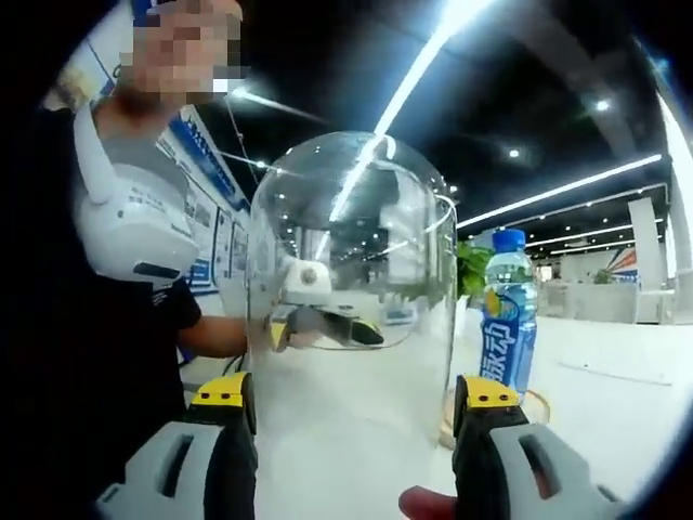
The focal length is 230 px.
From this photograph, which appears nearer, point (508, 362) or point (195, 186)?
point (508, 362)

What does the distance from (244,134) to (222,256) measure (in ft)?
5.902

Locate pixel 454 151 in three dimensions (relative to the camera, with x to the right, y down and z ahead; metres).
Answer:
(1.395, -1.636, 2.749)

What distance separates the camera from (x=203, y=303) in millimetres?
2286

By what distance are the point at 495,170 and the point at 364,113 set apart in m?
2.202

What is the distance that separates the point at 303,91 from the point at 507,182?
336.1 cm

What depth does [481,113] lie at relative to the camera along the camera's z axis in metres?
1.928

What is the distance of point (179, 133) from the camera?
133.6cm

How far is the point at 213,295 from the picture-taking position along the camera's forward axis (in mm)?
2616

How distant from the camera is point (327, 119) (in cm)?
239.9

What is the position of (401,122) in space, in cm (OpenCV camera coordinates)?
(56.2, -177.9, 240.8)

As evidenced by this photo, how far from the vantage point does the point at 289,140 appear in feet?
9.250

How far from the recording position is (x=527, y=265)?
19.2 centimetres

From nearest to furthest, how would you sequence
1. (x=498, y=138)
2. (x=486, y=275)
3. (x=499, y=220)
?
1. (x=486, y=275)
2. (x=498, y=138)
3. (x=499, y=220)

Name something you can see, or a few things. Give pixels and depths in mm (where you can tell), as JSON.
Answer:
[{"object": "clear glass dome cover", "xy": [347, 249]}, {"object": "white table", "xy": [606, 379]}, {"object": "person", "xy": [119, 358]}, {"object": "blue Mizone bottle", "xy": [509, 314], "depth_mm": 187}]

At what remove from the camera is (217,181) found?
2.499 m

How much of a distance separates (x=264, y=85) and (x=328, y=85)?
0.707m
